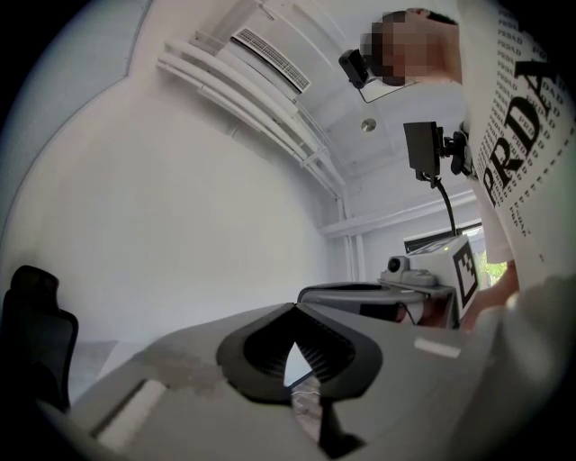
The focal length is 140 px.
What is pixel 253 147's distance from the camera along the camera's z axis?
157.5cm

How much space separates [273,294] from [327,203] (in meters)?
1.93

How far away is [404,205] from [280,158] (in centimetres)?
189.2

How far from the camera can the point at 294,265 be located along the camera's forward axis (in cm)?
162.4

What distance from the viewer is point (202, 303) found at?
863mm

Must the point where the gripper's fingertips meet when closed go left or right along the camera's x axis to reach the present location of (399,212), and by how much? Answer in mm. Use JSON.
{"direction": "right", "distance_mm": 1490}

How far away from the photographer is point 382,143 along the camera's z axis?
5.987ft

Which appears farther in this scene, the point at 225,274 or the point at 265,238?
the point at 265,238

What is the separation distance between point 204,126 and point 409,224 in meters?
3.04

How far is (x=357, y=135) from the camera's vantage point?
6.020ft

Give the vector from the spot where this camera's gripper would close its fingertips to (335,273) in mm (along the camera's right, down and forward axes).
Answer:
(780, 646, 2037)

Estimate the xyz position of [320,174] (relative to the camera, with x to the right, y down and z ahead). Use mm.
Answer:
(494, -865, 1925)

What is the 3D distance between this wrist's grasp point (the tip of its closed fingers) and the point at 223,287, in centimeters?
112.9

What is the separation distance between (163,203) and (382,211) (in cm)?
243.6

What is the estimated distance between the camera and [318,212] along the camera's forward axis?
2.26m

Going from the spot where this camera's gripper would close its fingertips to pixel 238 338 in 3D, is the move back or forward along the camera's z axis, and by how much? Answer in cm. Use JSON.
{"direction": "back", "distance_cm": 5.5}

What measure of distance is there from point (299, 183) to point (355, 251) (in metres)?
1.41

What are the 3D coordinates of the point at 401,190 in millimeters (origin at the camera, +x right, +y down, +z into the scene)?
(1822, -660, 1754)

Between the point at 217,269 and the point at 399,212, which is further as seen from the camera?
the point at 399,212

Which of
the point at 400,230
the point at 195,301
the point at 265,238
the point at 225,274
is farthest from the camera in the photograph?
the point at 400,230

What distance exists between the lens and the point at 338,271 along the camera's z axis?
2.13m

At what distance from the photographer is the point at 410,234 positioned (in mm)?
1627

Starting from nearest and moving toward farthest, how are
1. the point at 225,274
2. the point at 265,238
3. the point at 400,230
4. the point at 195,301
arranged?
the point at 195,301 → the point at 225,274 → the point at 265,238 → the point at 400,230

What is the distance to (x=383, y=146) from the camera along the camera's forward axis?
1851mm

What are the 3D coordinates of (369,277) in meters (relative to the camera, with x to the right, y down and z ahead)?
(1.231, 0.702, 1.819)

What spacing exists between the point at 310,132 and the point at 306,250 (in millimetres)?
1582

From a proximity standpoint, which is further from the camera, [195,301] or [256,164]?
[256,164]
